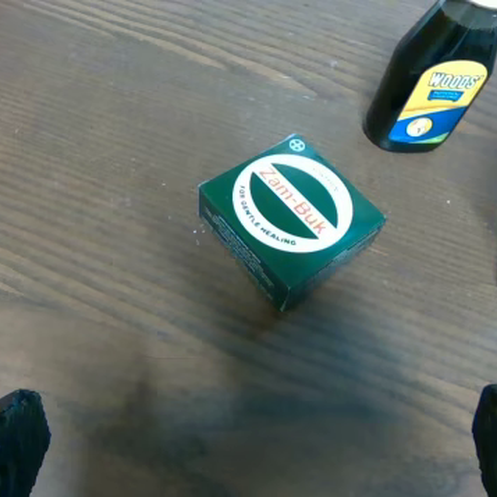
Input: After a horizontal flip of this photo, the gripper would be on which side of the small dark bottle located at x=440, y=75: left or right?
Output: right
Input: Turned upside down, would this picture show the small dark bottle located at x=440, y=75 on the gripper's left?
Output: yes
